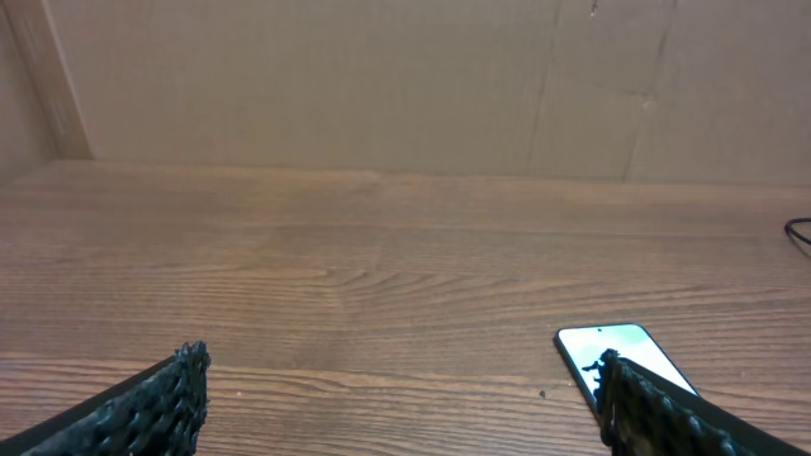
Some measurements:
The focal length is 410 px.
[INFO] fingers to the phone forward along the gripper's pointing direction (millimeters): 178
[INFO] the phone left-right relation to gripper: right
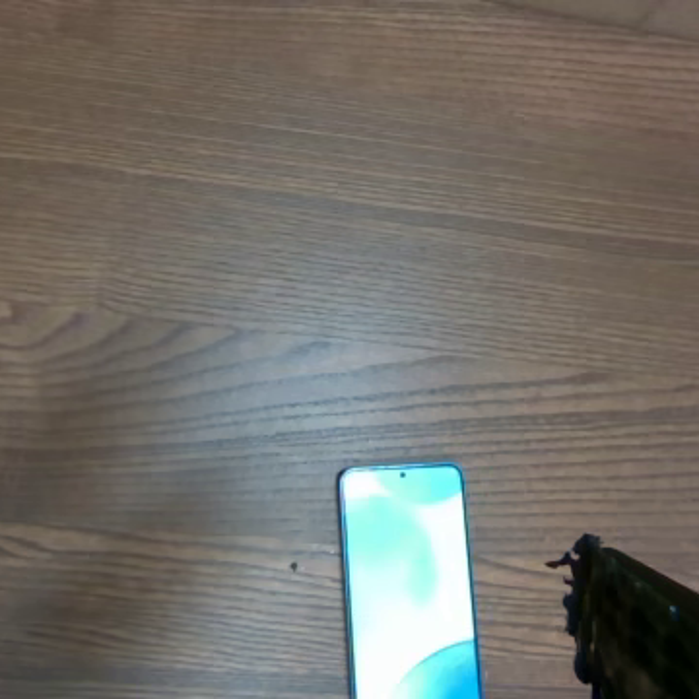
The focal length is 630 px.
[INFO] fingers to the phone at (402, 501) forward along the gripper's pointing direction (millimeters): 222
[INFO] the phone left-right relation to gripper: right
